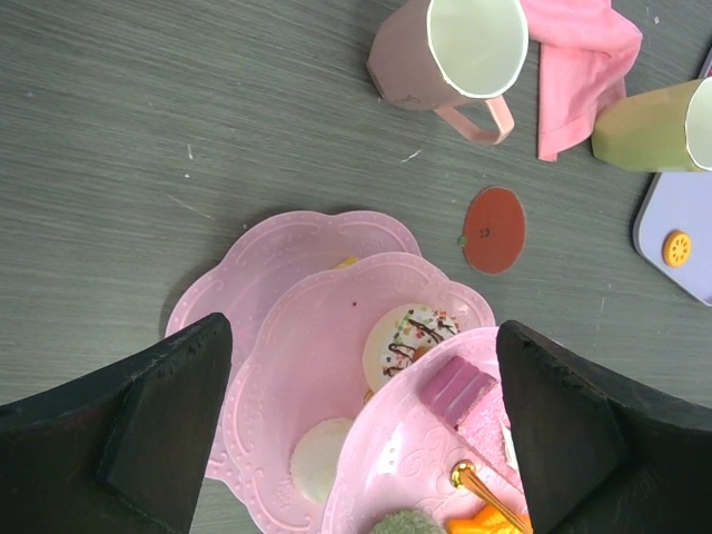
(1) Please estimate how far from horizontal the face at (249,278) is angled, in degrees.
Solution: Roughly 16 degrees
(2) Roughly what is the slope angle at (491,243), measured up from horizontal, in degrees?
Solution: Roughly 1 degree
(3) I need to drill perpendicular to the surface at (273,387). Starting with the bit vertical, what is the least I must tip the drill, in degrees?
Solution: Roughly 9 degrees
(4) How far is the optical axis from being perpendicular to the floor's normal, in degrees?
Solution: Roughly 65 degrees
